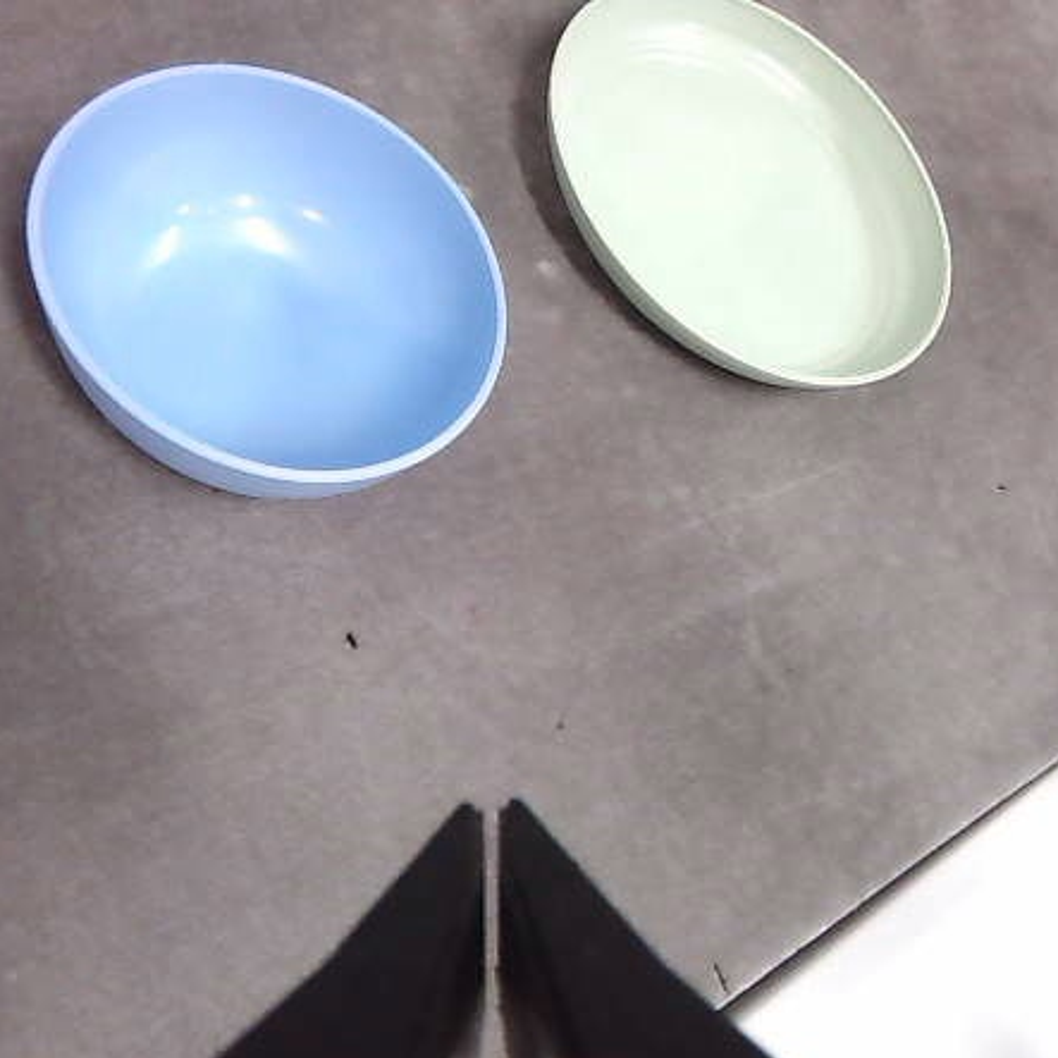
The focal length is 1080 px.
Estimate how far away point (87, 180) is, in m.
0.308
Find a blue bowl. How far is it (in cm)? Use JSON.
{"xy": [271, 280], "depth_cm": 36.0}
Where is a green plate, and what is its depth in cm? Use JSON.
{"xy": [748, 192], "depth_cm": 48.1}
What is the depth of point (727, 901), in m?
0.358
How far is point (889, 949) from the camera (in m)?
0.376
